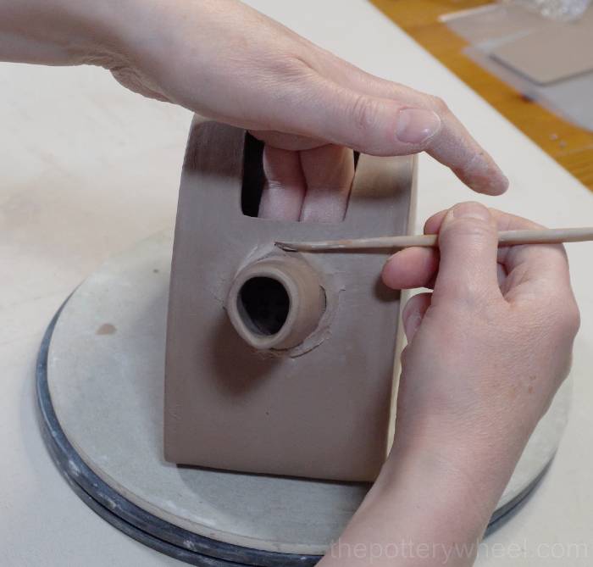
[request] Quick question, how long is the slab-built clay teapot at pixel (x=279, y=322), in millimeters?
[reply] 175
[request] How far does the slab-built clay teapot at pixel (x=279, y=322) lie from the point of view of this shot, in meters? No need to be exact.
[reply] 0.63
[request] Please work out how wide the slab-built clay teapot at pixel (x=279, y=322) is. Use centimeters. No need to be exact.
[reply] 12
